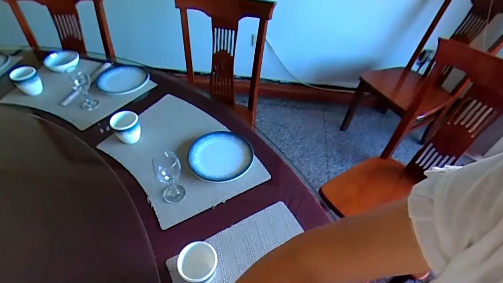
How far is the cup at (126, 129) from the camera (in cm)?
77.2
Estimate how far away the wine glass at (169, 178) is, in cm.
64.1
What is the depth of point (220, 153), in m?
0.75
